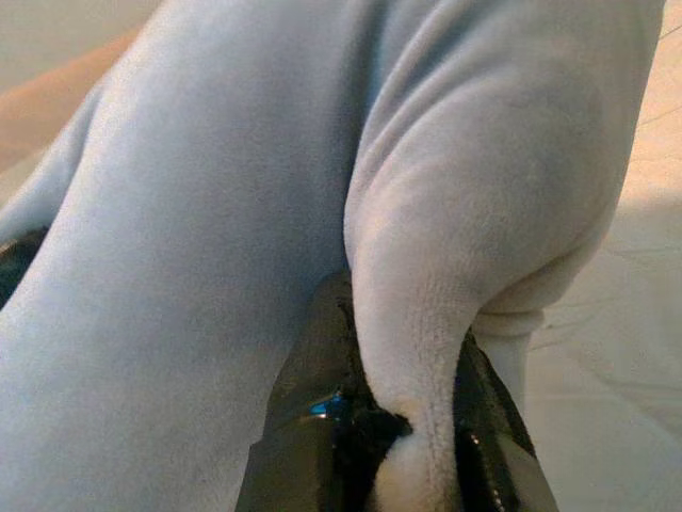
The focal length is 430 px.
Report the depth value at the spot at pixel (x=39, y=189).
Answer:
Somewhere near 13.6 cm.
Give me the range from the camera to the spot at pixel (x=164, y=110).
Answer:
Depth: 10.4 cm.
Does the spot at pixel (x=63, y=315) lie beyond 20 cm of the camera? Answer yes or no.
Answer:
no
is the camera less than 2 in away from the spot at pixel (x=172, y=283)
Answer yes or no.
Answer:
no
